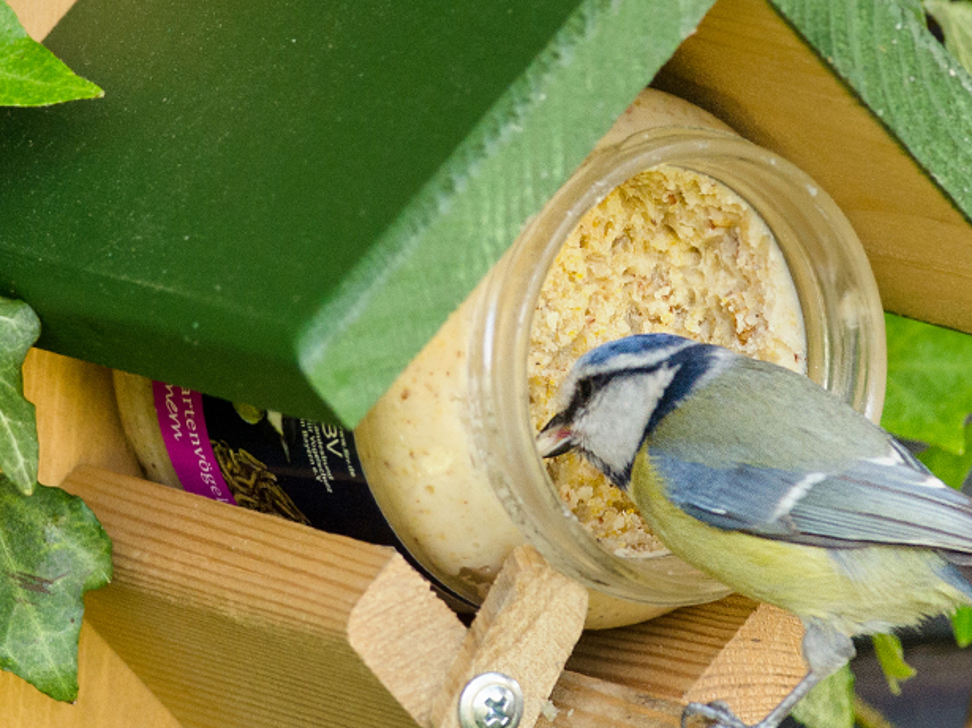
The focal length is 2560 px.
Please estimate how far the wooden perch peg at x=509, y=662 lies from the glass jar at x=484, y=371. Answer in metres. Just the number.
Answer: 0.045
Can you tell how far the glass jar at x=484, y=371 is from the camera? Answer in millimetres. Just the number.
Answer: 398
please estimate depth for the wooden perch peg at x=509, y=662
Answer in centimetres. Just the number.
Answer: 39.7
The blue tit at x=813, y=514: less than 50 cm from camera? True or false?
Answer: True.
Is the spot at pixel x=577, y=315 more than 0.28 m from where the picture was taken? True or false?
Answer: True.
